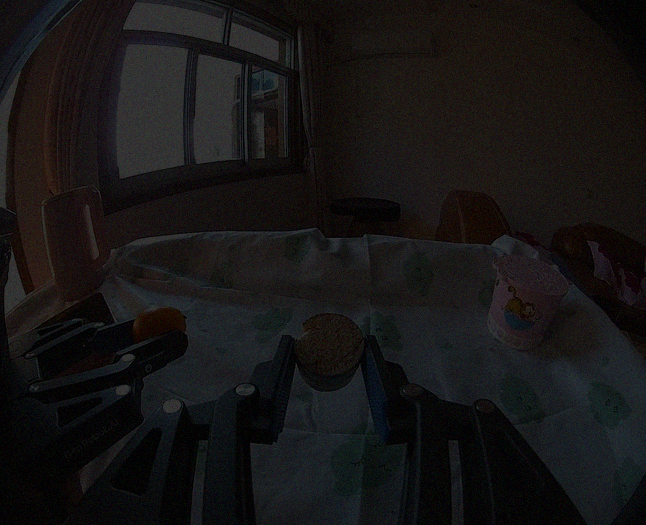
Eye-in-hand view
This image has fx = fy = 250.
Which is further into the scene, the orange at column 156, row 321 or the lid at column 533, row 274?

the lid

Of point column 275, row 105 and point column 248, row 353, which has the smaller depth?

point column 248, row 353

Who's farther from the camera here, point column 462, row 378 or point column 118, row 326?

point column 462, row 378

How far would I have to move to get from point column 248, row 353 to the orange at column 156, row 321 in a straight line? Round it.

approx. 5 inches

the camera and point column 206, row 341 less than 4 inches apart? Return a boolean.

false

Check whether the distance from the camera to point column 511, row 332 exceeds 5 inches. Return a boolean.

true

